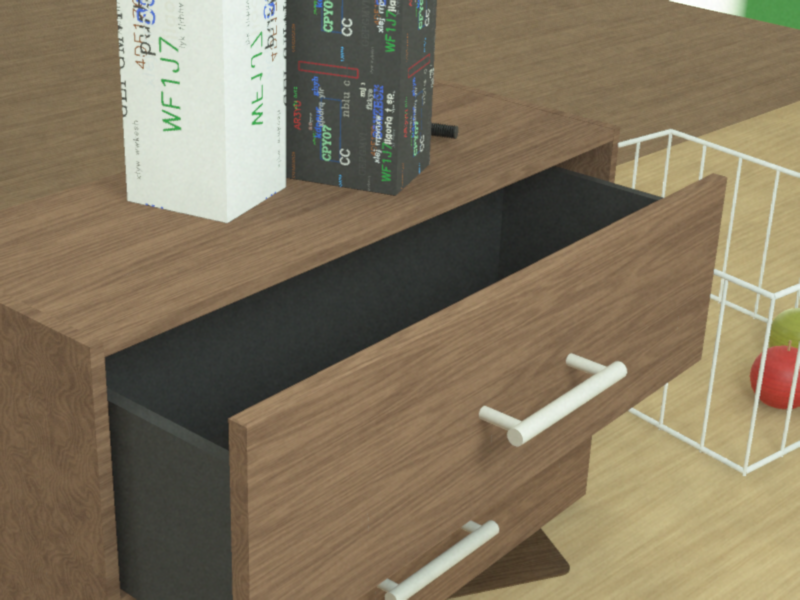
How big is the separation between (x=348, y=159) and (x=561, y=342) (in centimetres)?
17.8

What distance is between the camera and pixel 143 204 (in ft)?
2.762

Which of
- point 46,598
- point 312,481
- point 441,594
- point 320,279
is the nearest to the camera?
point 312,481

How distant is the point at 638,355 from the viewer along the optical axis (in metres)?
0.930

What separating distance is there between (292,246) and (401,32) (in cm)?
14.8

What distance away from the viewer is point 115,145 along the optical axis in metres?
3.983

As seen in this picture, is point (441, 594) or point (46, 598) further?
point (441, 594)

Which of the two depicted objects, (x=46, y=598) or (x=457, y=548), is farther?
(x=457, y=548)

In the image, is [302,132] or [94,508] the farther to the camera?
[302,132]

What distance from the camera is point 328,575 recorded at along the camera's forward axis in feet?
2.353

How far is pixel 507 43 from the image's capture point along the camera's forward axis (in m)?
5.182

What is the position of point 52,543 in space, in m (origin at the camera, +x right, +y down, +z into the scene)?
(-0.192, 0.134, 0.754)

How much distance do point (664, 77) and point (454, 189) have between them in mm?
4109

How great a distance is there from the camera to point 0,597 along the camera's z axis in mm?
816

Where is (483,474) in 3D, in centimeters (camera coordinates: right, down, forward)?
(5.0, 10.4, 81.3)

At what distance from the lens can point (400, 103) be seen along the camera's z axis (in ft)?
2.773

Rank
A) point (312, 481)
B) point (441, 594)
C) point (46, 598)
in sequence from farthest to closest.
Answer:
point (441, 594), point (46, 598), point (312, 481)

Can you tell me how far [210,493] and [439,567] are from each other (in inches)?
11.14

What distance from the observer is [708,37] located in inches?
211.35

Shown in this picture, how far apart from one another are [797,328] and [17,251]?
838 millimetres

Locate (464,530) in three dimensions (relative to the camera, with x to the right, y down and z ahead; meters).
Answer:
(0.047, 0.167, 0.991)

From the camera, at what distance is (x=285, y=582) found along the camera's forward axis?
68.9 centimetres

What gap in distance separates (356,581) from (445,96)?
458mm
